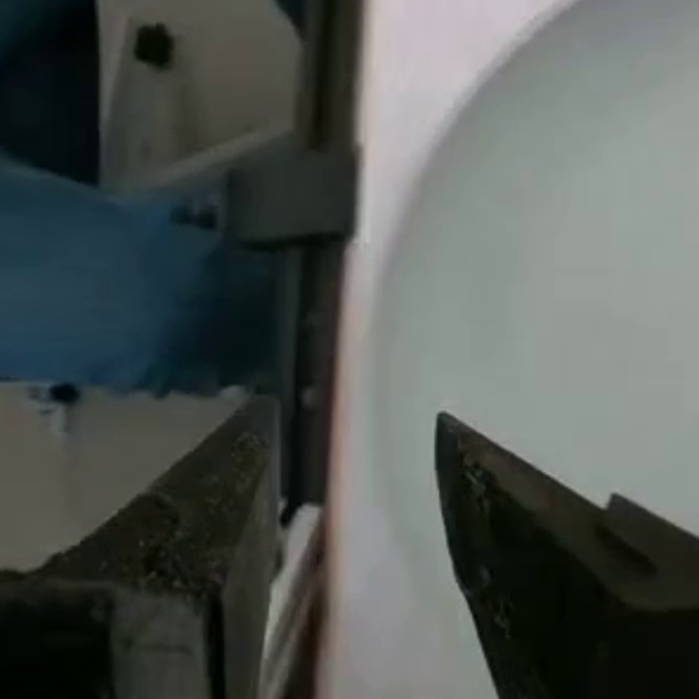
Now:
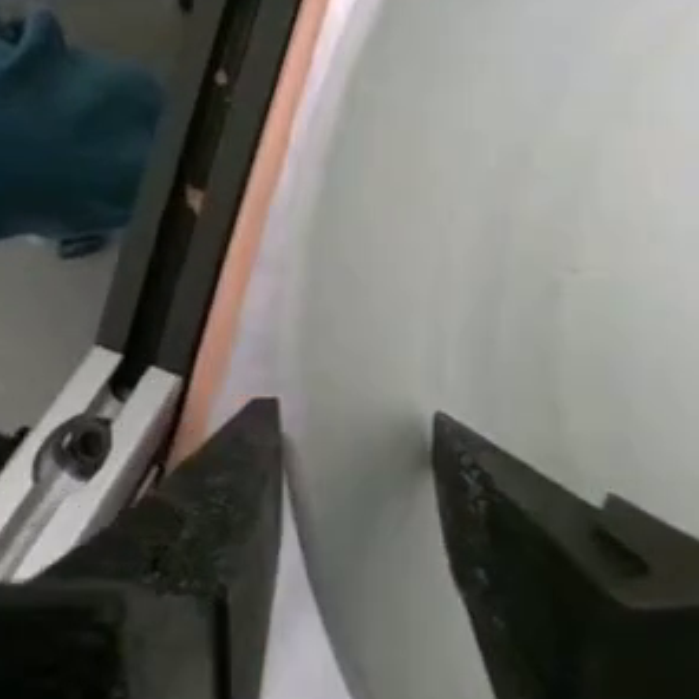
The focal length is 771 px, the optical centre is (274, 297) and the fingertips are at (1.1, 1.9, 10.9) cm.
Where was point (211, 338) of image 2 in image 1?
[333, 434]
